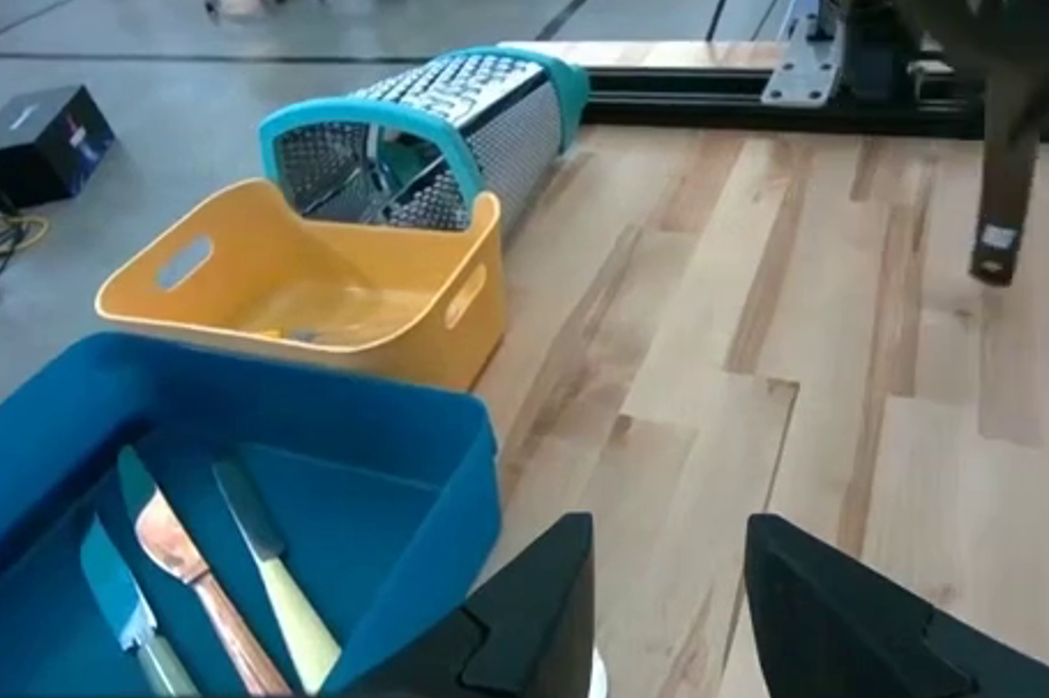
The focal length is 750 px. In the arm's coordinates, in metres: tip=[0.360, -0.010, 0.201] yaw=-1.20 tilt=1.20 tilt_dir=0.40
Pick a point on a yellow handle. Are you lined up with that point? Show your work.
Yellow handle: at (307, 636)
Spot straight below the gripper: below the picture
Error right in the picture ~ -0.147 m
Error up in the picture ~ 0.103 m
Picture right, in the arm's axes = (cos(yaw), sin(yaw)) = (cos(-1.20), sin(-1.20)) = (0.362, -0.932)
Picture up, in the arm's axes = (-sin(yaw), cos(yaw)) = (0.932, 0.362)
Move = error right * picture right + error up * picture up = -0.147 * (0.362, -0.932) + 0.103 * (0.932, 0.362) = (0.043, 0.174) m
New position = tip + move = (0.360, -0.010) + (0.043, 0.174) = (0.403, 0.164) m
Length of the move = sqrt(0.043**2 + 0.174**2) = 0.179 m
Lined up (within 0.02 m)? 0.179 >= 0.02, so no
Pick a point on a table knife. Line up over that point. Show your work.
Table knife: at (107, 572)
Spot straight below the gripper: below the picture
Error right in the picture ~ -0.266 m
Error up in the picture ~ 0.150 m
Picture right, in the arm's axes = (cos(yaw), sin(yaw)) = (cos(-1.20), sin(-1.20)) = (0.362, -0.932)
Picture up, in the arm's axes = (-sin(yaw), cos(yaw)) = (0.932, 0.362)
Move = error right * picture right + error up * picture up = -0.266 * (0.362, -0.932) + 0.150 * (0.932, 0.362) = (0.044, 0.302) m
New position = tip + move = (0.360, -0.010) + (0.044, 0.302) = (0.404, 0.292) m
Length of the move = sqrt(0.044**2 + 0.302**2) = 0.305 m
Already lined up (within 0.02 m)? 0.305 >= 0.02, so no
